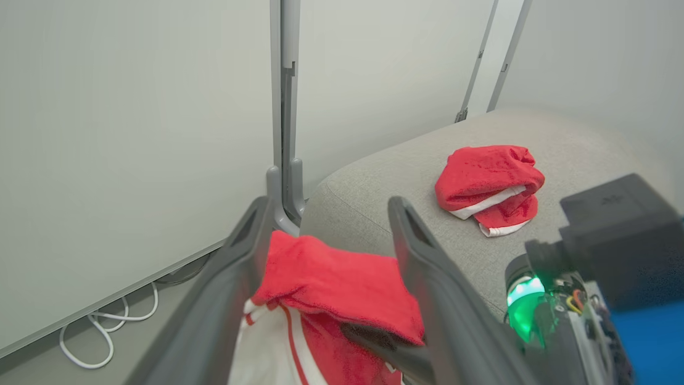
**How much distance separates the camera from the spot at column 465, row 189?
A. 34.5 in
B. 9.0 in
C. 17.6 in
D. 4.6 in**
C.

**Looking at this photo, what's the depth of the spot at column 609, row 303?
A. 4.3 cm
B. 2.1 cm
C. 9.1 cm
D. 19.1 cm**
C.

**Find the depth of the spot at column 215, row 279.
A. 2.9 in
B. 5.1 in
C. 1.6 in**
A.

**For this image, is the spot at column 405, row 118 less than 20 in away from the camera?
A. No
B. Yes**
A.

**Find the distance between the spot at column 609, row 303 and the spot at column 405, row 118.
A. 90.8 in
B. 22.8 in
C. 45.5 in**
C.

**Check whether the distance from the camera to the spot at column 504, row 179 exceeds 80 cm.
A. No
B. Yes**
A.

